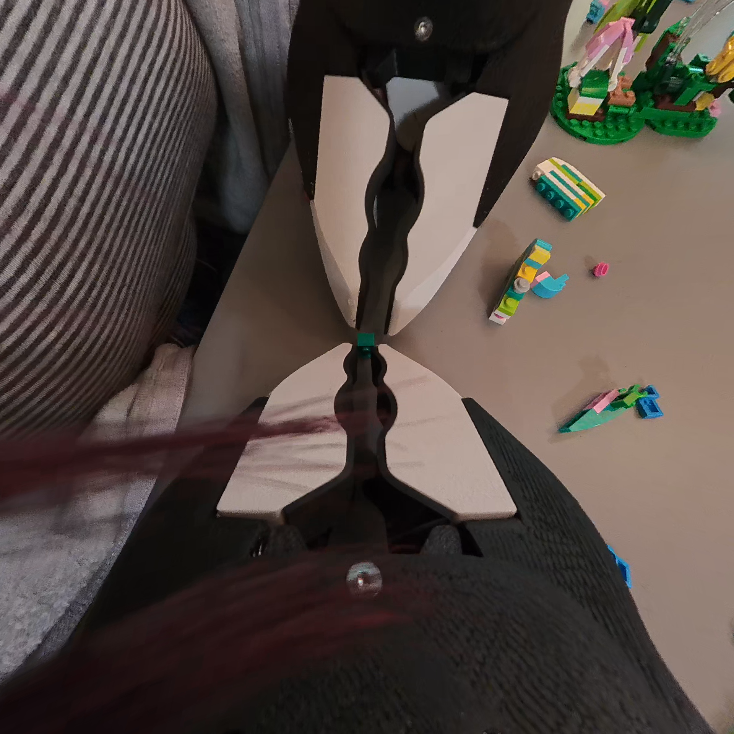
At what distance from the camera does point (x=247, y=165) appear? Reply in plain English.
Roughly 23.2cm from the viewpoint.
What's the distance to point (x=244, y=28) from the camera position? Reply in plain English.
Estimated at 17.2cm.
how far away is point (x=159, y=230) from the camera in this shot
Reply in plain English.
About 14.2cm from the camera.
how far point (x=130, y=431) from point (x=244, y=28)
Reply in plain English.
They're about 22.2cm apart.
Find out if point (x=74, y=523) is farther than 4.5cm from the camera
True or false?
True.
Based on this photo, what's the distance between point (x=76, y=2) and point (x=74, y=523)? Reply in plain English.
Roughly 16.1cm in a straight line.
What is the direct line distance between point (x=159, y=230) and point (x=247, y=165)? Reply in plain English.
That's roughly 12.7cm.
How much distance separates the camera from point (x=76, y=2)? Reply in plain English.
Roughly 9.7cm.
